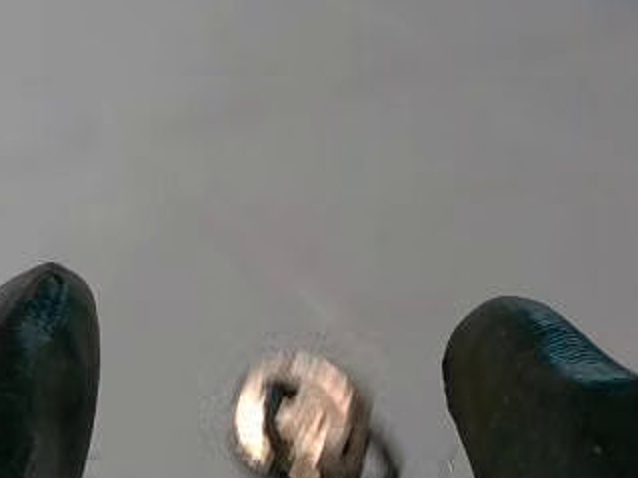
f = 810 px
Prompt: what is distance of the point at column 483, row 357 to the camera
(in centimetres) Tell me briefly.
Response: In camera coordinates, the point at column 483, row 357 has a depth of 9.8 cm.

Prompt: What depth would a depth sensor at the camera report for the point at column 633, row 379? (in centimetres) Tell me briefly.
Response: In camera coordinates, the point at column 633, row 379 has a depth of 8.0 cm.

Prompt: How far does the camera sit from the point at column 527, row 359? (in centimetres) Tell me briefly.
Response: The z-distance from the camera to the point at column 527, row 359 is 8.8 cm.

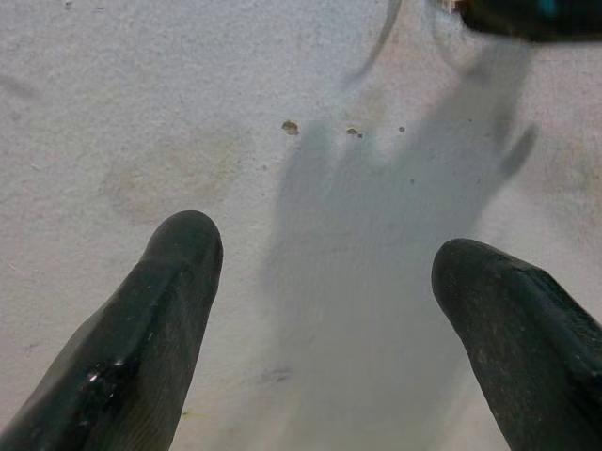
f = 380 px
Prompt: what is distance of the point at column 67, row 241 to the camera
(in centimetres) Tell me briefly.
Response: In camera coordinates, the point at column 67, row 241 has a depth of 20.1 cm.

Prompt: What depth would a depth sensor at the camera report for the point at column 542, row 56? (in centimetres) Tell me briefly.
Response: In camera coordinates, the point at column 542, row 56 has a depth of 19.6 cm.

Prompt: How far does the camera sit from the point at column 530, row 414? (in centimetres) Tell me briefly.
Response: The z-distance from the camera to the point at column 530, row 414 is 6.7 cm.

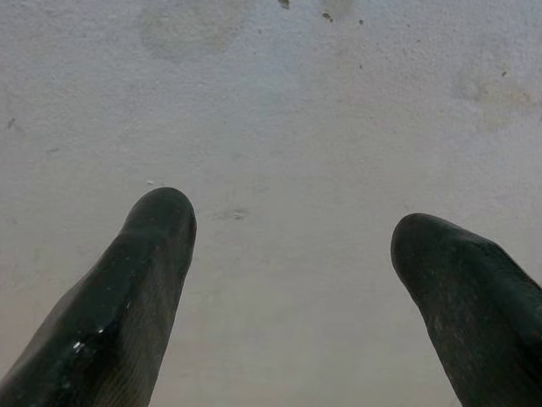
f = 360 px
Prompt: what is distance of the point at column 212, row 162 to the camera
(in centimetres) Tell me briefly.
Response: In camera coordinates, the point at column 212, row 162 has a depth of 30.0 cm.

Prompt: What depth would a depth sensor at the camera report for the point at column 112, row 110? (in centimetres) Tell me briefly.
Response: In camera coordinates, the point at column 112, row 110 has a depth of 26.0 cm.

Prompt: How far does the camera sit from the point at column 309, row 232? (in centimetres) Tell me briefly.
Response: The z-distance from the camera to the point at column 309, row 232 is 36.4 cm.

